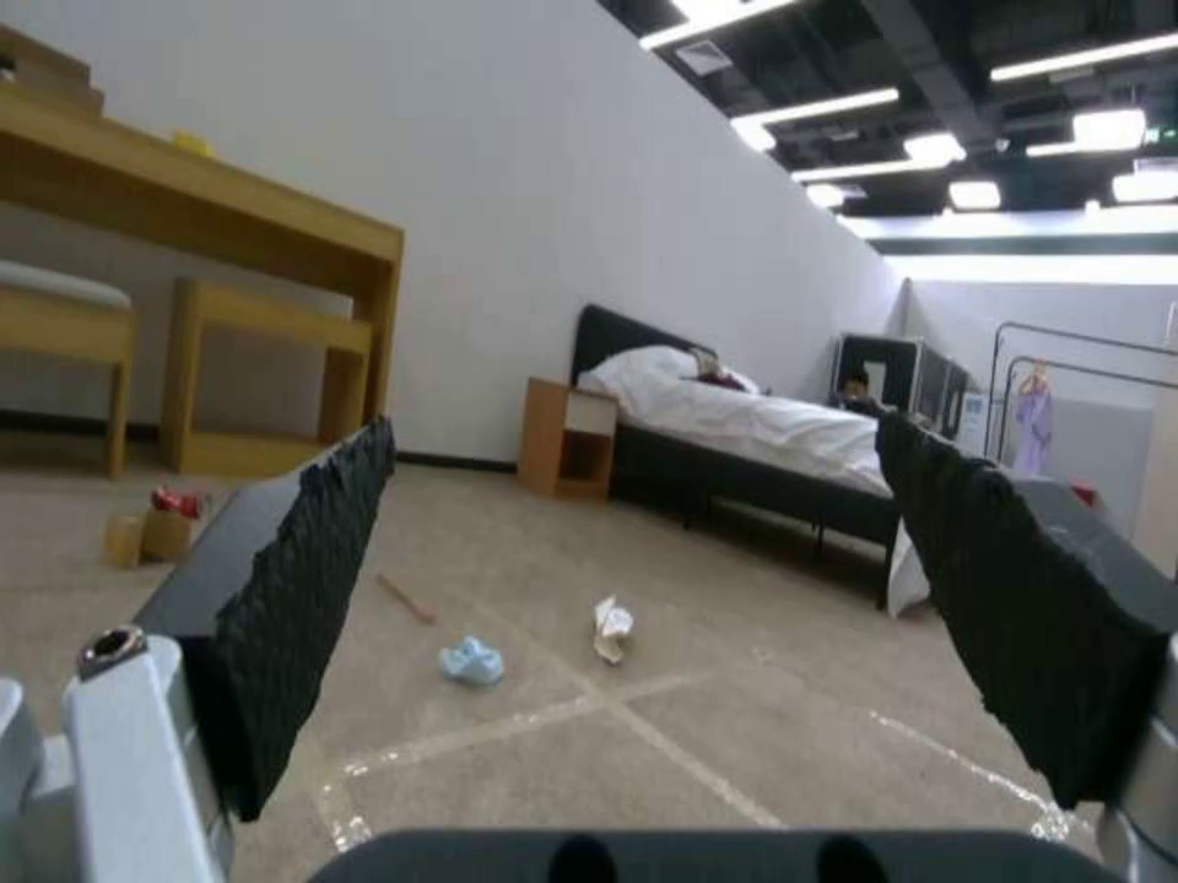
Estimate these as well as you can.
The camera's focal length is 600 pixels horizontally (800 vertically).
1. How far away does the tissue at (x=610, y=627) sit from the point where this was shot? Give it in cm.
Its depth is about 133.7 cm.
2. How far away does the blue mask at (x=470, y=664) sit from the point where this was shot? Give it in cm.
Its depth is about 107.0 cm.
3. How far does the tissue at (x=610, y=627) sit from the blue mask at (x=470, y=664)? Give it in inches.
I get 14.7 in.
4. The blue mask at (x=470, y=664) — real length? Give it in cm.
Maybe 11.7 cm.
